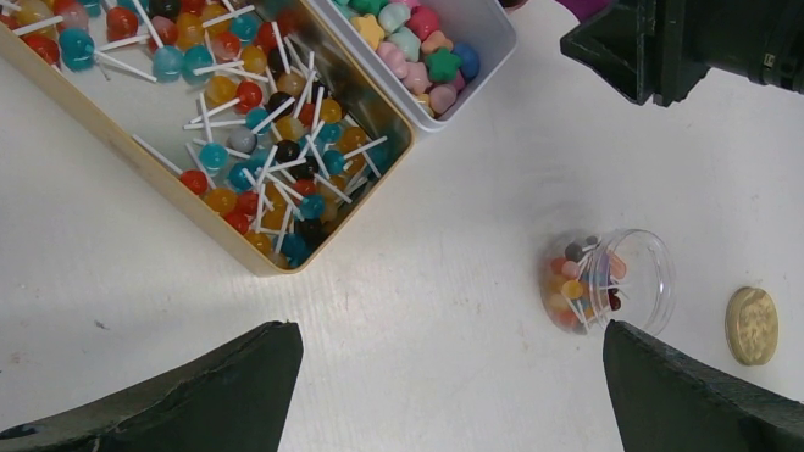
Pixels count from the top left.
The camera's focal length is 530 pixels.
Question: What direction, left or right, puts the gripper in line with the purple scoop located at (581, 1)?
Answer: right

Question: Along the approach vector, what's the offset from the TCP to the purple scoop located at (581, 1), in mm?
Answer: 266

